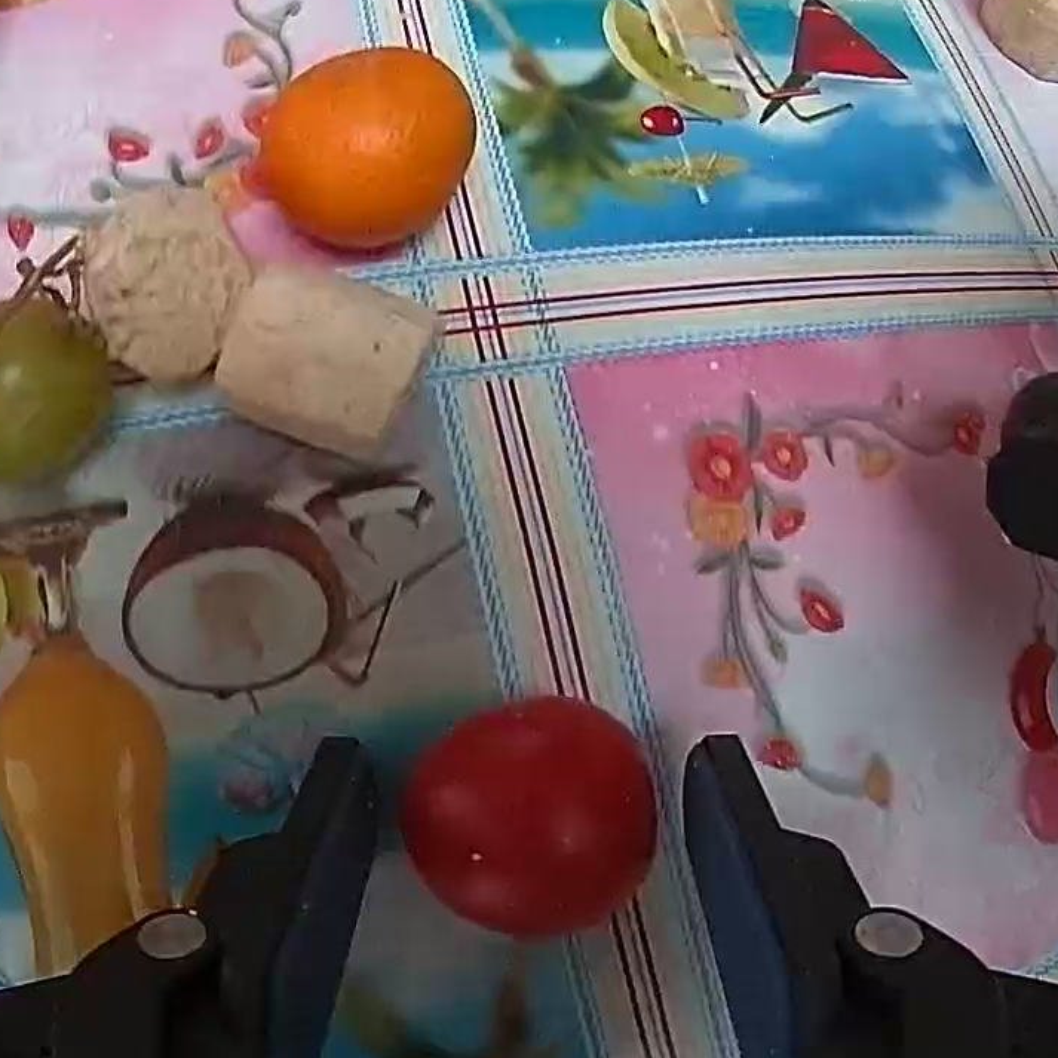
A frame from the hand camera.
Do you know how wide the red tomato located at (x=527, y=819) is? 1.2 inches
Distance between the green fruit located at (x=24, y=404) and the red tomato located at (x=527, y=819) please 3.4 inches
How far off is the green fruit located at (x=24, y=404) from whoever took this picture? 4.3 inches
